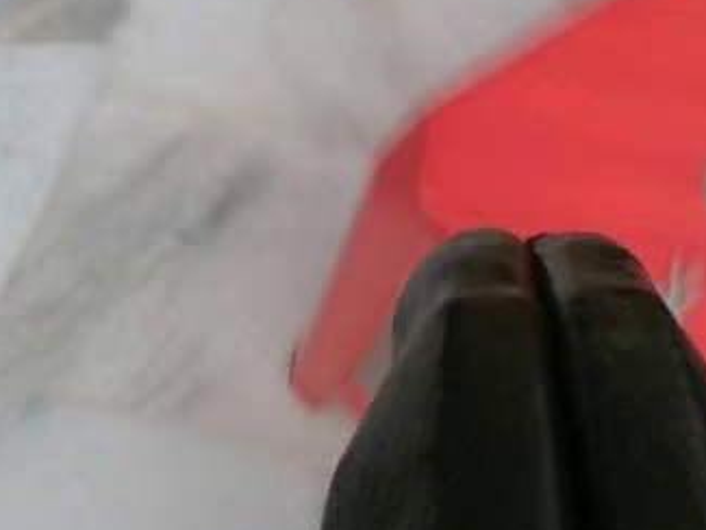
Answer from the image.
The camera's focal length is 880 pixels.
(1) Any idea how far point (353, 374) is from point (207, 194)?
1) 17 cm
2) 10 cm
3) 54 cm
4) 30 cm
Solution: 4) 30 cm
(2) Any idea how far point (528, 183) is from point (300, 494)?
1) 45 cm
2) 23 cm
Solution: 1) 45 cm
(3) Any idea how far point (55, 366) is from point (400, 161)?
1) 175 cm
2) 93 cm
3) 50 cm
Solution: 3) 50 cm
(4) In this image, is point (528, 183) over 24 cm away from the camera?
1) Yes
2) No
Solution: 1) Yes
(5) What distance separates point (300, 494) from the camera?
1) 28 cm
2) 46 cm
3) 128 cm
4) 77 cm
Solution: 4) 77 cm
(6) For this image, determine the depth of point (207, 194).
1) 41 cm
2) 19 cm
3) 88 cm
4) 9 cm
Solution: 3) 88 cm
(7) Is the distance from the camera to point (400, 161) smaller than the distance from the camera to point (353, 374)?
1) Yes
2) No
Solution: 1) Yes
